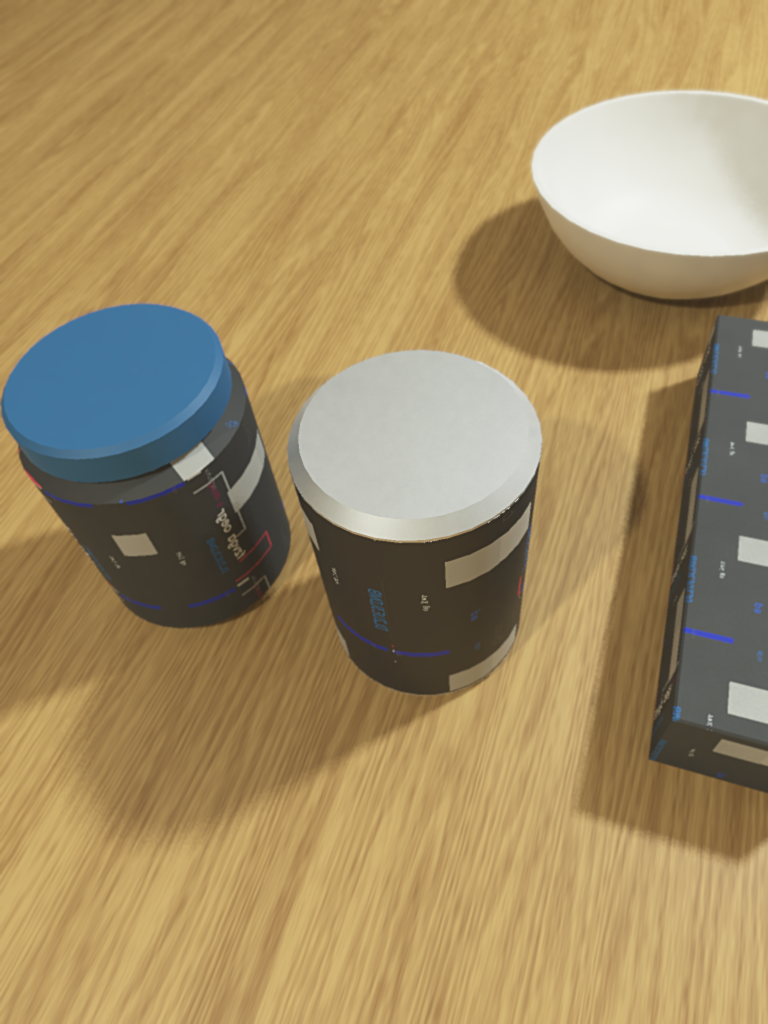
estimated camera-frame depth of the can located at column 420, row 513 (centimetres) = 19.0
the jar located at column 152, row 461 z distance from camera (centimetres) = 22.4
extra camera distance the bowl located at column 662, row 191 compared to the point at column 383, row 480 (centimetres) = 24.6
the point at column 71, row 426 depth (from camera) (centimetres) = 22.3
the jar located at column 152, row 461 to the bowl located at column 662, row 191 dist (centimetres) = 37.2
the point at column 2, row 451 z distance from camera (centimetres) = 37.5
